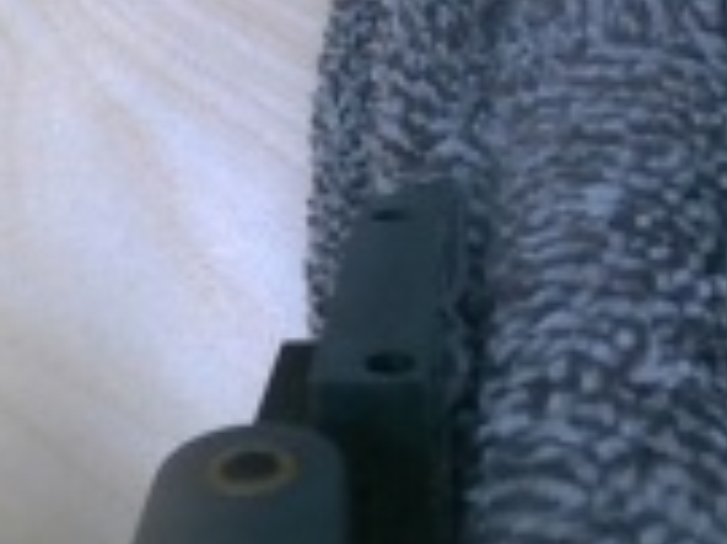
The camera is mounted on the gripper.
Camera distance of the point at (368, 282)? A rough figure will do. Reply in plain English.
Roughly 9 cm.
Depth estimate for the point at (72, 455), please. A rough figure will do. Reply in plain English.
It's 15 cm away.
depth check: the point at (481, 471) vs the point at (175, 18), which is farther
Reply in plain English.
The point at (175, 18) is more distant.
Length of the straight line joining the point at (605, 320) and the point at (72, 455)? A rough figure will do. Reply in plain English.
Roughly 9 cm in a straight line.
